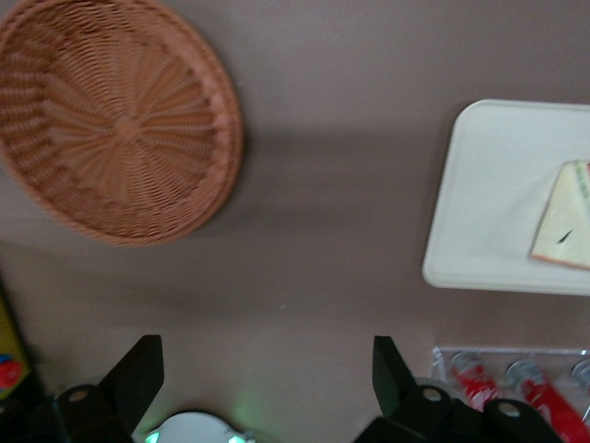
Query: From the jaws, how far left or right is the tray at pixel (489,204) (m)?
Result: Right by 0.277 m
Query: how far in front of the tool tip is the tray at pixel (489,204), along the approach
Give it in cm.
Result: 33.2 cm
